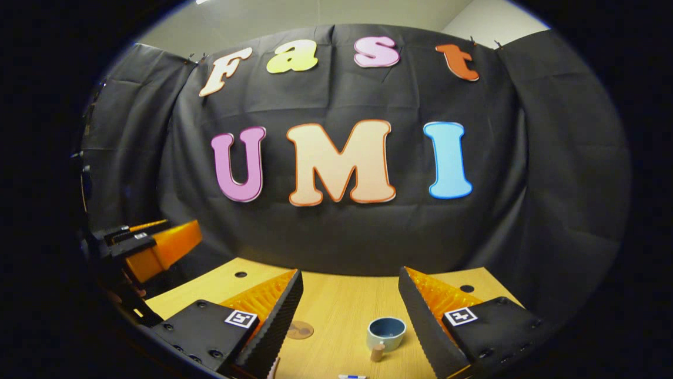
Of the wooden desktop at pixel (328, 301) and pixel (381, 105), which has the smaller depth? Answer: The wooden desktop at pixel (328, 301)
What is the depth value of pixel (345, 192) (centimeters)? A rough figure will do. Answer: About 62 cm
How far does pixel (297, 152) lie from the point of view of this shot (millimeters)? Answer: About 616 mm
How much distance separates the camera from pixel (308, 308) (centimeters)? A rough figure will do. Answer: About 46 cm
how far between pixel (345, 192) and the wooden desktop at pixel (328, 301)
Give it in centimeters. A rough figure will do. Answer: About 41 cm
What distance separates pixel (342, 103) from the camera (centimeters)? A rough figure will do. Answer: About 60 cm
